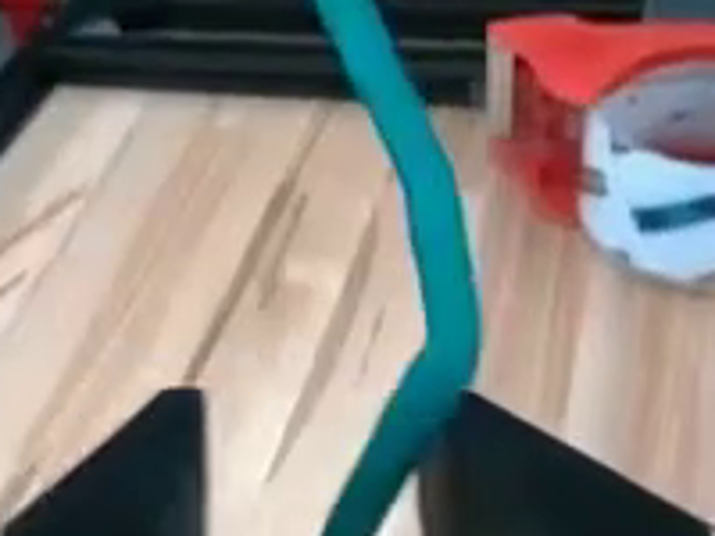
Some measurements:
Prompt: At what distance from the camera does the point at 23,166 appear?
A: 6.6 centimetres
B: 52.5 centimetres
C: 26.3 centimetres
D: 13.1 centimetres
Response: B

Prompt: At what distance from the camera does the point at 19,498 appear?
A: 19.2 centimetres
B: 37.7 centimetres
C: 9.8 centimetres
Response: B

Prompt: At what distance from the camera does the point at 530,76 appear?
A: 30.8 centimetres
B: 21.3 centimetres
C: 64.6 centimetres
D: 44.6 centimetres
Response: D

Prompt: At what distance from the camera does the point at 495,319 appear?
A: 63.2 centimetres
B: 94.1 centimetres
C: 140.3 centimetres
D: 42.4 centimetres
Response: D

Prompt: At what distance from the camera does the point at 55,130 appear?
A: 88.4 centimetres
B: 20.9 centimetres
C: 54.6 centimetres
D: 33.8 centimetres
Response: C

Prompt: At what distance from the camera does the point at 384,251 appear?
A: 196.0 centimetres
B: 45.8 centimetres
C: 74.3 centimetres
D: 120.7 centimetres
Response: B

